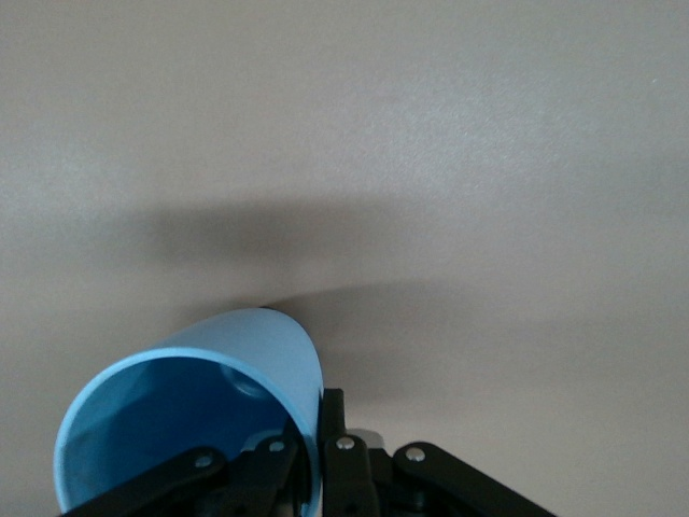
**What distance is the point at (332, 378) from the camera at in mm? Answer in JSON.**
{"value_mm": 225}

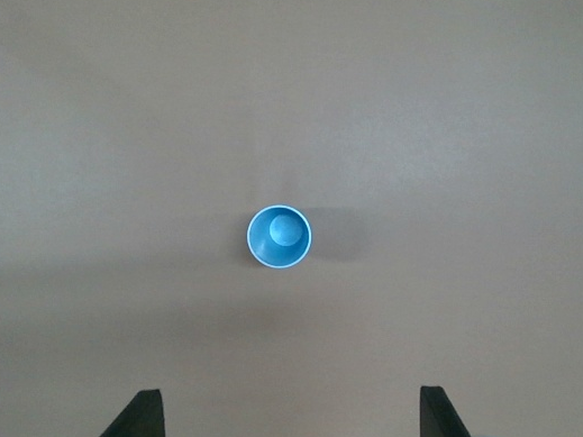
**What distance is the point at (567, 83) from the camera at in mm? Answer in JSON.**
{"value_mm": 588}

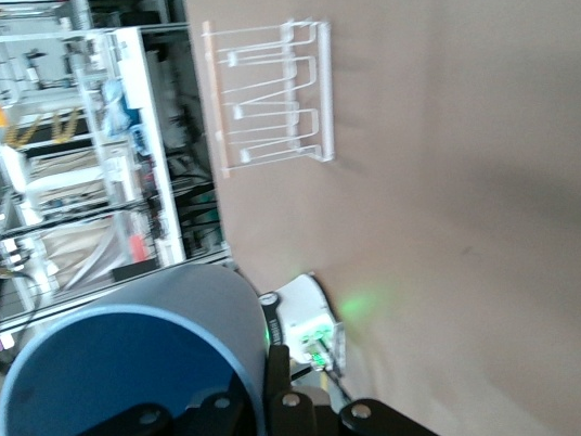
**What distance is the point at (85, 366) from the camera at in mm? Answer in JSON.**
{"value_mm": 168}

